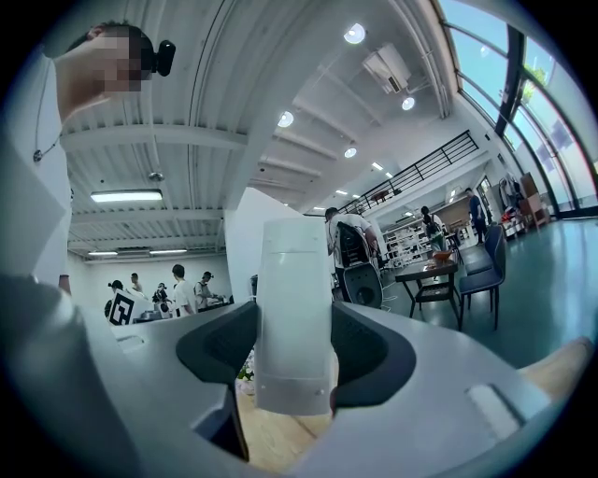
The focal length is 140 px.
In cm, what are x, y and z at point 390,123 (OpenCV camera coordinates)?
(375.0, -454.5, 420.2)

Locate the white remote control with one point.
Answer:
(291, 271)

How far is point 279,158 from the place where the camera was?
5893 mm

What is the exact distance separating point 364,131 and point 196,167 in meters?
6.53

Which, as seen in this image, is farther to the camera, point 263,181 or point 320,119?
point 263,181

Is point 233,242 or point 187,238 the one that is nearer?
point 233,242

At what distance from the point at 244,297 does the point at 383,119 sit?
24.999 ft

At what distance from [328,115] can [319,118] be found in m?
0.37

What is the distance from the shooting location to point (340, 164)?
6.54m

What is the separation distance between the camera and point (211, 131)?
1.18m

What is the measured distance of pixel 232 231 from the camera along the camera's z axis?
2.52 metres

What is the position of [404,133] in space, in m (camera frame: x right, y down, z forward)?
(4.090, -3.912, 3.938)

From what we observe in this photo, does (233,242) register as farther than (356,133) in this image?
No

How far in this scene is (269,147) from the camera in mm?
5186

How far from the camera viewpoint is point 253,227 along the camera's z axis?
309.9 centimetres

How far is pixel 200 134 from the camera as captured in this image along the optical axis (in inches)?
43.32

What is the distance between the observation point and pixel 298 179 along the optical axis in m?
7.61

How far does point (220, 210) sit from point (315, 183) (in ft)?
20.70
